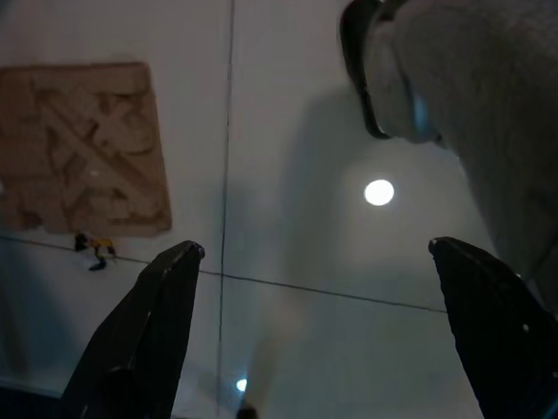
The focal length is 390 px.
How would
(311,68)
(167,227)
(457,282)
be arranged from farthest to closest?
(167,227) > (311,68) > (457,282)

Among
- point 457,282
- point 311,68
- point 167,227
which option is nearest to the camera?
point 457,282

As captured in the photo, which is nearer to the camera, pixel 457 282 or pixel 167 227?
pixel 457 282

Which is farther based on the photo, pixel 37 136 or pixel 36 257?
pixel 36 257

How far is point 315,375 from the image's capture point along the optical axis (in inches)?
33.77

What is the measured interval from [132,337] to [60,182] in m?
0.726

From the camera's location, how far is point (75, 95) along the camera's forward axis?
2.053 feet

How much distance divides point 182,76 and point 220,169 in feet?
0.531

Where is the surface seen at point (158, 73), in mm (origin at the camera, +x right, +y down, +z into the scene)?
(-189, -214, 609)

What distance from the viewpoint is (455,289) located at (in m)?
0.099

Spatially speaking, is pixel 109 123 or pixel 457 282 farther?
pixel 109 123

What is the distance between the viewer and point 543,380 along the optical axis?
65 millimetres

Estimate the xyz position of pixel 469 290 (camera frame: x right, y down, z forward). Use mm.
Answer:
(45, 19, 92)

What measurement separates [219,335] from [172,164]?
384 millimetres

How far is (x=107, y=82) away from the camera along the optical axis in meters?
0.613

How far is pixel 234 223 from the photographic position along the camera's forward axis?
2.340 feet

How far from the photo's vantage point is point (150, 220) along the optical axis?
71.8cm

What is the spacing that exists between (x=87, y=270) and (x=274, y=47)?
58.5cm

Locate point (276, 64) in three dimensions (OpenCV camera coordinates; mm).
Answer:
(-4, -220, 589)

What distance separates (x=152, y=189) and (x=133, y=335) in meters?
0.655

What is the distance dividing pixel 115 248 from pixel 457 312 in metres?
0.772

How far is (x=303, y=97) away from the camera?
1.983 feet

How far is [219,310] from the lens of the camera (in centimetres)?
80.7
